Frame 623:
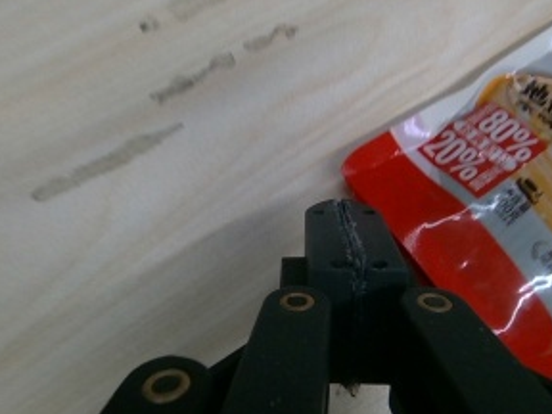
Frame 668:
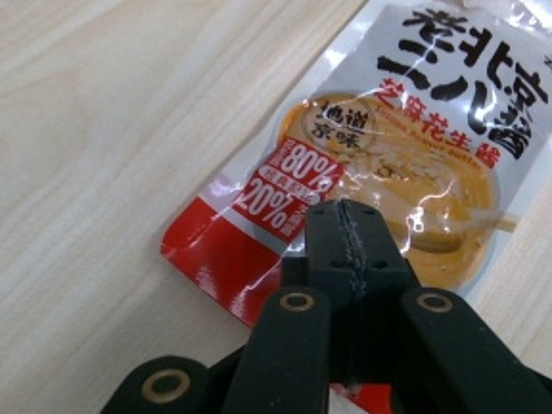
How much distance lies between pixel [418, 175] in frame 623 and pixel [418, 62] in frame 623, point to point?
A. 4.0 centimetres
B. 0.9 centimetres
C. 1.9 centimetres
A.

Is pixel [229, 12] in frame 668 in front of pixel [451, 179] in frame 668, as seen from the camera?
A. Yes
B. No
B.

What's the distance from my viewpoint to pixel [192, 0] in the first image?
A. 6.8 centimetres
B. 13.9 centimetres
B.

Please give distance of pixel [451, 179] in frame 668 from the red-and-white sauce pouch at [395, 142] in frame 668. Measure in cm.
2.1 centimetres.

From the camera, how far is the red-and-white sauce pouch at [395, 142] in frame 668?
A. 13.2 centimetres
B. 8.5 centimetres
A.

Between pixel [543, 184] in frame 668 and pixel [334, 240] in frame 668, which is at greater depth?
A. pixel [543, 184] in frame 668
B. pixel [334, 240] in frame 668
A.

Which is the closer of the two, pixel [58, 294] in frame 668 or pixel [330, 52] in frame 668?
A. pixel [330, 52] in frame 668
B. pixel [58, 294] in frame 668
B.

